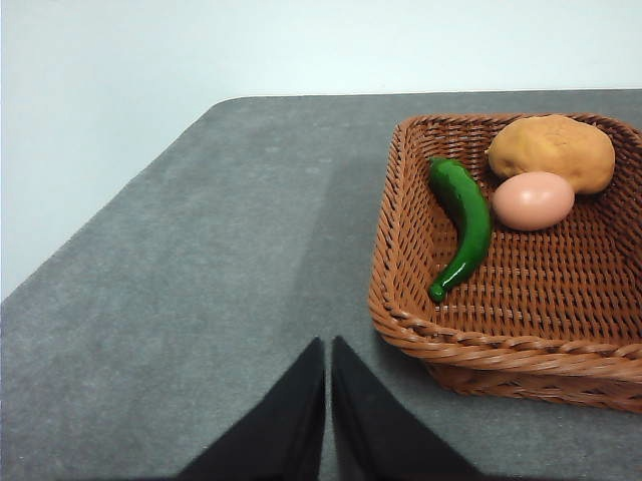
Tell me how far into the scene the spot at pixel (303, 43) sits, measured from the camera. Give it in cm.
About 68 cm.
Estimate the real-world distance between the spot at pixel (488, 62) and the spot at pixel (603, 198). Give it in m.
Around 0.38 m, point to point.
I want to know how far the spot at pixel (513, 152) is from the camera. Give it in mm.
Maybe 368 mm.
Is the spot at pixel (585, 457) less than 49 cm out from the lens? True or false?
true
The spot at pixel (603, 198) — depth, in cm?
It's roughly 36 cm from the lens.
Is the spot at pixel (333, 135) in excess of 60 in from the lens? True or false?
false
